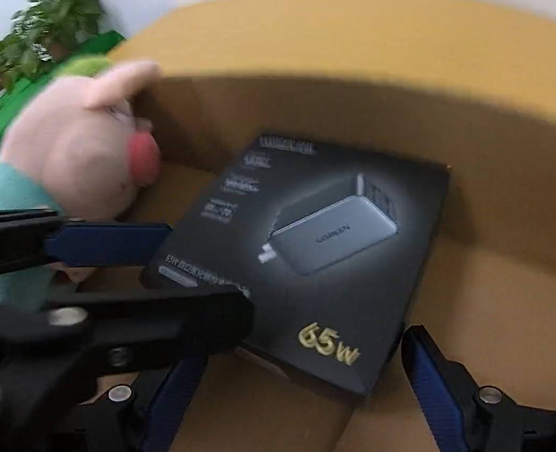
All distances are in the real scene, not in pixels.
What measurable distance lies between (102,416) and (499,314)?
15.5 cm

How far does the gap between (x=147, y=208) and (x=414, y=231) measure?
18.3 centimetres

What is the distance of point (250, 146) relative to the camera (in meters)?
0.158

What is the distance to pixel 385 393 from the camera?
0.118 metres

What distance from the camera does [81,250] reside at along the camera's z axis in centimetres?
13.0

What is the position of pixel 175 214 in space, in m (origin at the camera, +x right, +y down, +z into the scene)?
(-0.067, -0.008, 0.208)

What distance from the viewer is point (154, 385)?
7.1 centimetres

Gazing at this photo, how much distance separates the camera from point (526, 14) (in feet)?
1.044

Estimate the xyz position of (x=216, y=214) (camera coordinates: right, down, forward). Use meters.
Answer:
(-0.024, -0.005, 0.128)

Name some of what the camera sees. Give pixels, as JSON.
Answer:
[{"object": "green plant", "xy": [48, 16]}]

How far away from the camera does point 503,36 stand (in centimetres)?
27.7

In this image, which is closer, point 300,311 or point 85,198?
point 300,311

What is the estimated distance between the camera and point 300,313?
3.73 inches

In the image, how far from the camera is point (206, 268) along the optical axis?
0.115 metres

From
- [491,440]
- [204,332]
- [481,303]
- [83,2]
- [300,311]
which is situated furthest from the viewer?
[83,2]

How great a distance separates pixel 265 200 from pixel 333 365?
6.6 cm

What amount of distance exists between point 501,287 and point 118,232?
0.181 m

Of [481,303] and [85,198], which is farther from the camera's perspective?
[85,198]
